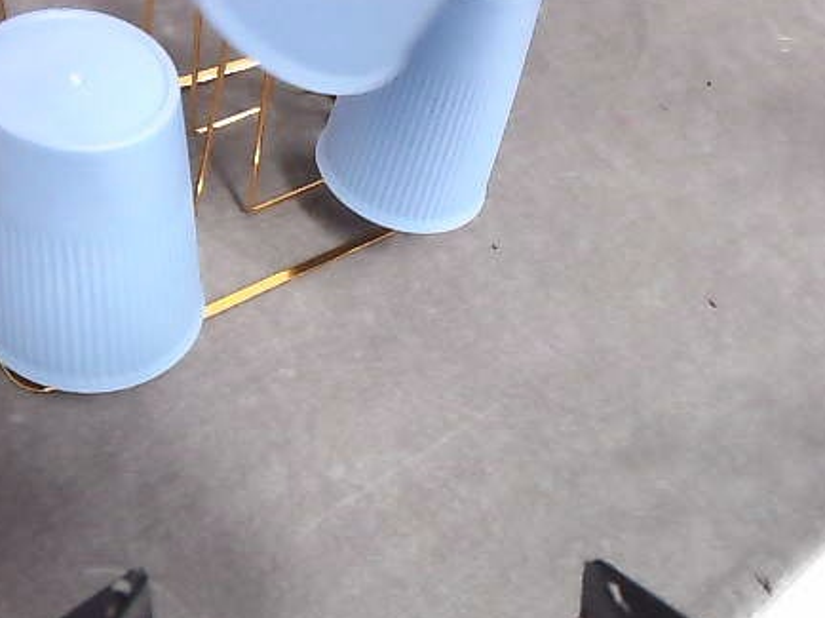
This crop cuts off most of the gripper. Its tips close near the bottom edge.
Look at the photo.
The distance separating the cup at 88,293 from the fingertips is 182 millimetres.
